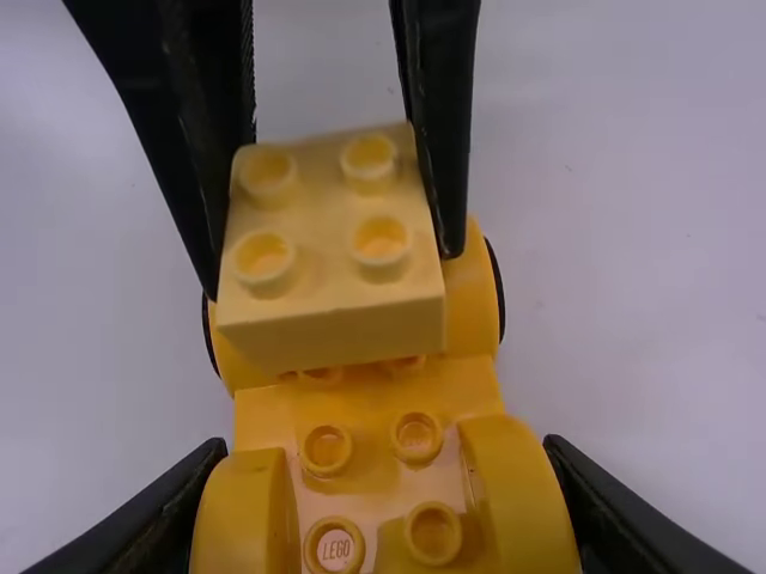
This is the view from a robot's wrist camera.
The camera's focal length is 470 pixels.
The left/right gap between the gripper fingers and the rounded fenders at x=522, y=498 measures 20 millimetres right.
